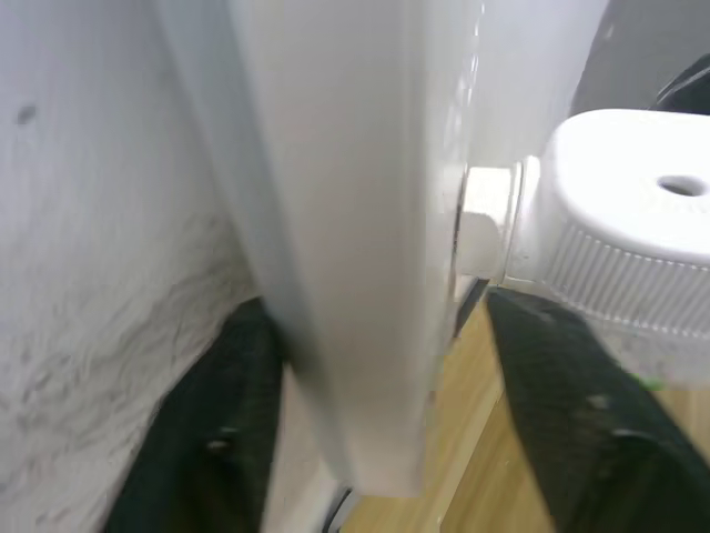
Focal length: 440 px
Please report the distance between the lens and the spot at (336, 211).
6.3 cm.
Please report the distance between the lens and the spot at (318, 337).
7.9 cm.
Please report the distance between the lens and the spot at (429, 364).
8.9 cm.
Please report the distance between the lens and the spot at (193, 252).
8.8 cm.
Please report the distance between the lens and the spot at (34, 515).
7.9 cm.
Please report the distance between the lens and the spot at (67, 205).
6.6 cm.
